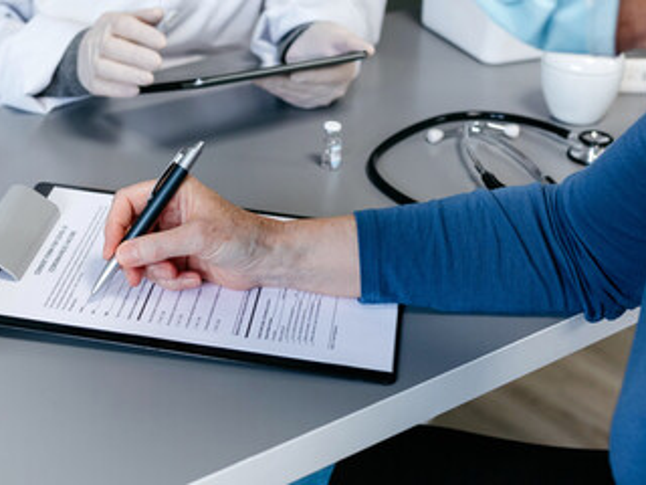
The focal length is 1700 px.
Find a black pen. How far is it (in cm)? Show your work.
Location: (156, 203)
Edge pixels: (91, 296), (198, 142)
Span in pixels = √((198 - 91)² + (296 - 142)²) = 188 px
Real span ≈ 13.8 cm
Depth = focal length × real span / span in pixels = 1700 × 13.8 / 188 = 124.8 cm
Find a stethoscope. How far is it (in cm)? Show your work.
Location: (487, 138)
Edge pixels: (366, 160), (610, 136)
Span in pixels = √((610 - 366)² + (160 - 136)²) = 245 px
Real span ≈ 21.8 cm
Depth = focal length × real span / span in pixels = 1700 × 21.8 / 245 = 151.3 cm
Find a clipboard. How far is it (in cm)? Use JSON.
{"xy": [130, 340], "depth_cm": 118.2}
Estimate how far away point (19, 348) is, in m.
1.182
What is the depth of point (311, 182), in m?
1.423
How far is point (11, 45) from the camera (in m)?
1.559
